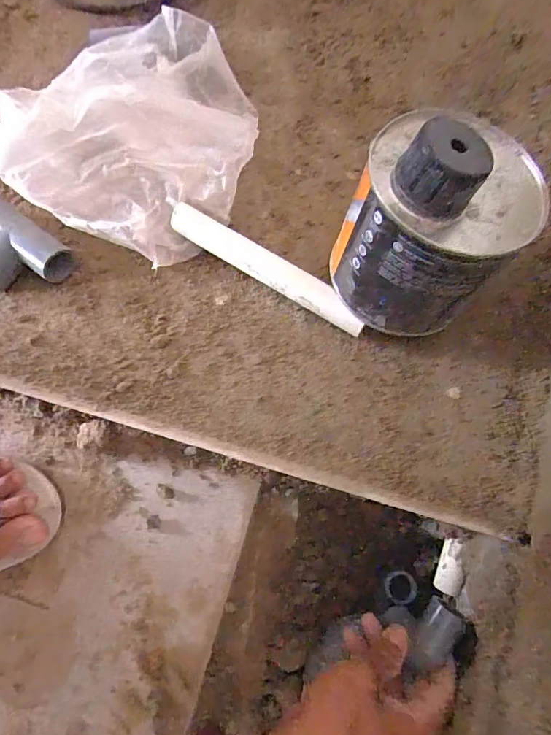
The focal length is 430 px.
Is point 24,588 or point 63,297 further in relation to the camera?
point 24,588

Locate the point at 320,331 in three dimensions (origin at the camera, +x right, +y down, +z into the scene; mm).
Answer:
(33, -27, 315)

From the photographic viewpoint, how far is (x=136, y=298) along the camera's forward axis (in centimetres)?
33.0

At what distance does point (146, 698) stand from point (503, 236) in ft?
1.41

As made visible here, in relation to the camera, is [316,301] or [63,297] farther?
[63,297]

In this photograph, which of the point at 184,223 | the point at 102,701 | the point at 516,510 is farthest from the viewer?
the point at 102,701

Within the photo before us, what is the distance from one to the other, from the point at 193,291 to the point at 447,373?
0.20 metres

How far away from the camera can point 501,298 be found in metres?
0.31

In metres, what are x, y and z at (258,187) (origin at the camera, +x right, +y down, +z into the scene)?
(-0.013, -0.142, 0.341)

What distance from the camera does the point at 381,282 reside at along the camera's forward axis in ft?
0.82

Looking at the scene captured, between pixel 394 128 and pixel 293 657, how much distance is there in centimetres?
42.9

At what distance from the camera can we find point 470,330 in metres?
0.31

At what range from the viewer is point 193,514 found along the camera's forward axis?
0.39 meters

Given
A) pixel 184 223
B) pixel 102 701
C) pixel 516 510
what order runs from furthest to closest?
1. pixel 102 701
2. pixel 184 223
3. pixel 516 510

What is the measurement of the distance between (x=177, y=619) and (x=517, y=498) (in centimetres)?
29.0

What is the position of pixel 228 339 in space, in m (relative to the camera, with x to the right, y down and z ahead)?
(-0.035, -0.021, 0.319)

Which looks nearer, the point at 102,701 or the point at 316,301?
the point at 316,301

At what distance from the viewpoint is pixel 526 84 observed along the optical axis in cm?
36.1

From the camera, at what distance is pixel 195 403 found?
311 millimetres

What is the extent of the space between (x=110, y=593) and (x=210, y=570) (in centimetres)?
9.0

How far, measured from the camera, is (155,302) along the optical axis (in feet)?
1.08

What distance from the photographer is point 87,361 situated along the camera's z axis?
1.056 feet

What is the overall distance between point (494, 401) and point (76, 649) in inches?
15.63
